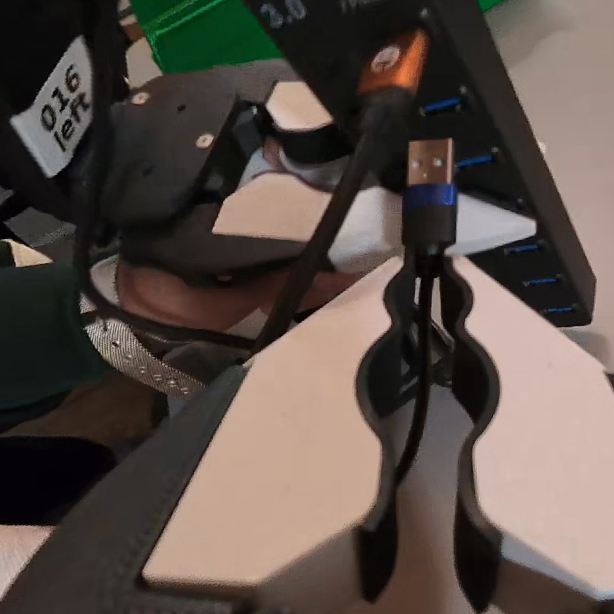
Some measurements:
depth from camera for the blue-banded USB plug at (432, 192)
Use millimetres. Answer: approx. 146 millimetres
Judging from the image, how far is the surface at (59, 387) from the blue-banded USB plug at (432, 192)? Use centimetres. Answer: approx. 25.6 centimetres
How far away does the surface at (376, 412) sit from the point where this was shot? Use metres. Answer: approx. 0.105 metres
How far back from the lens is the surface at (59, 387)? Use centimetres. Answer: approx. 33.8 centimetres
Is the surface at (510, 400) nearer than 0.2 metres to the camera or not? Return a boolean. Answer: true
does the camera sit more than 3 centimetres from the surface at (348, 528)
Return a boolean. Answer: true
